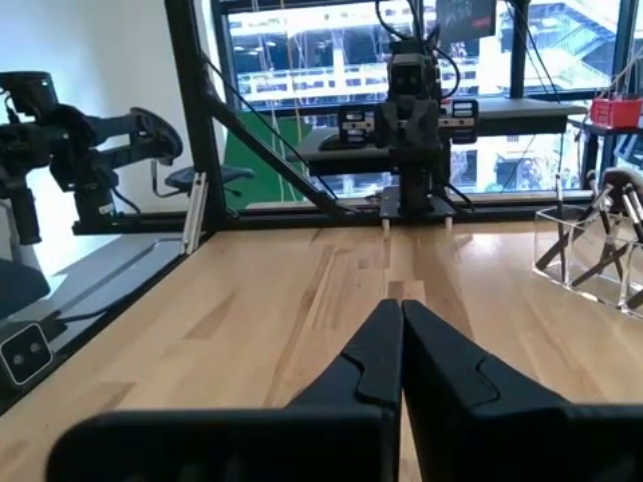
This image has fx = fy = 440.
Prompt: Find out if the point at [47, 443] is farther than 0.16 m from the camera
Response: yes

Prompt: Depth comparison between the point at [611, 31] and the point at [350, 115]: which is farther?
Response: the point at [611, 31]

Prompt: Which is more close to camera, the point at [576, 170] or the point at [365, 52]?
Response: the point at [576, 170]

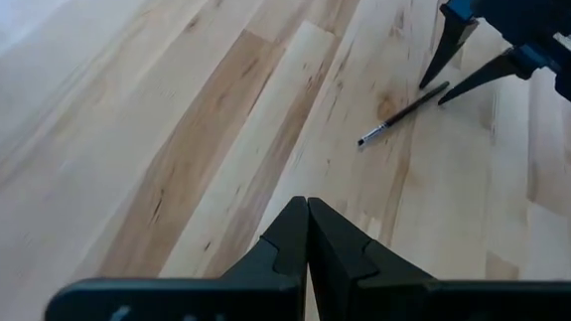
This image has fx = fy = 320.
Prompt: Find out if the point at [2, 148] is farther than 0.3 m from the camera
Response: no

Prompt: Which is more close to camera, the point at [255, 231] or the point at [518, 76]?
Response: the point at [255, 231]

